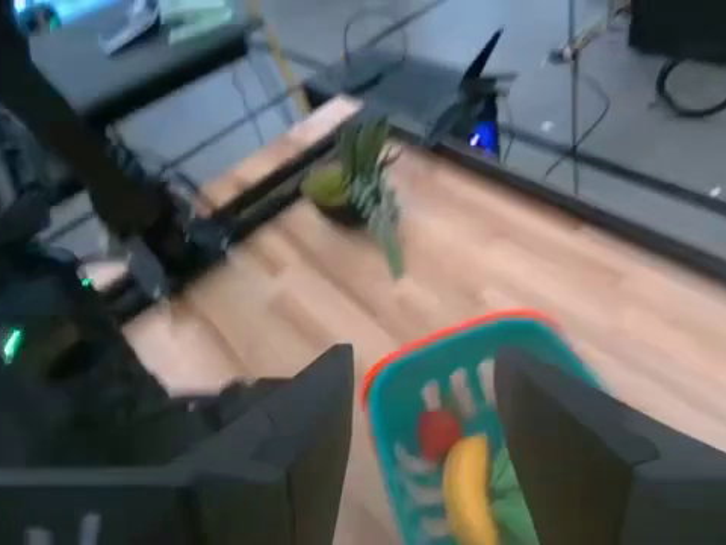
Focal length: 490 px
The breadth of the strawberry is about 3.5 cm.
